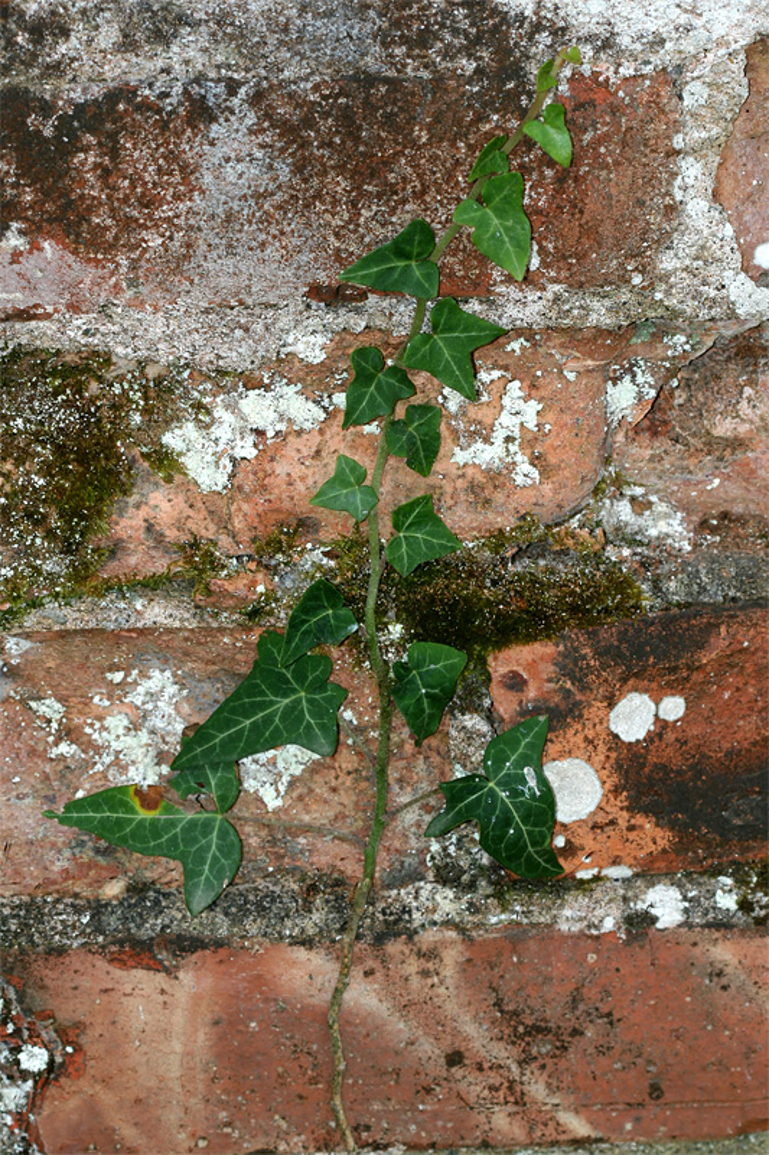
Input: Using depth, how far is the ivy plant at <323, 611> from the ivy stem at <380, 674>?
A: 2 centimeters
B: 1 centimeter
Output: A
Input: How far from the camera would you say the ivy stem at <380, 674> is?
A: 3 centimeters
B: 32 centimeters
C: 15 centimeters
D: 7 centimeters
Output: B
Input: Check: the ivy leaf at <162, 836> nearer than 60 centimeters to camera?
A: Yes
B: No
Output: A
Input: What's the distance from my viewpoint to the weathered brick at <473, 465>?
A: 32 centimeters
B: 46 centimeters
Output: A
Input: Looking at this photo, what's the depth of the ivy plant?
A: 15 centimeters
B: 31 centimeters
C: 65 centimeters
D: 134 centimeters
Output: B
